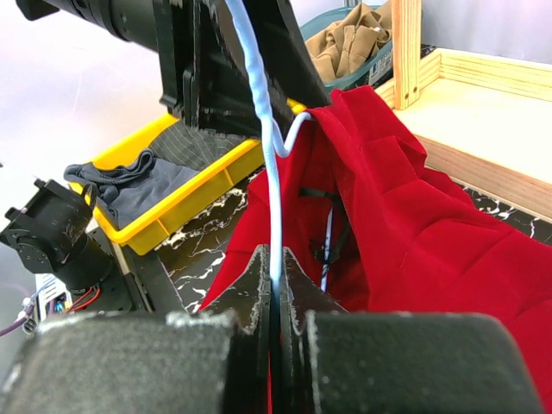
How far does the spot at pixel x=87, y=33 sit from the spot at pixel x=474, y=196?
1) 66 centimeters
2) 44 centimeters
1) 66 centimeters
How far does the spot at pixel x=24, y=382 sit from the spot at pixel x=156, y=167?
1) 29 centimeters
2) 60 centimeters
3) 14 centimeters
2) 60 centimeters
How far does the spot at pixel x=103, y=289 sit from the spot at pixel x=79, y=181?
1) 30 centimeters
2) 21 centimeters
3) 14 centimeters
2) 21 centimeters
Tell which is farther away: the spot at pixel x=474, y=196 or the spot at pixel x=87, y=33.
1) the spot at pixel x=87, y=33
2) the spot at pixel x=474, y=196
1) the spot at pixel x=87, y=33
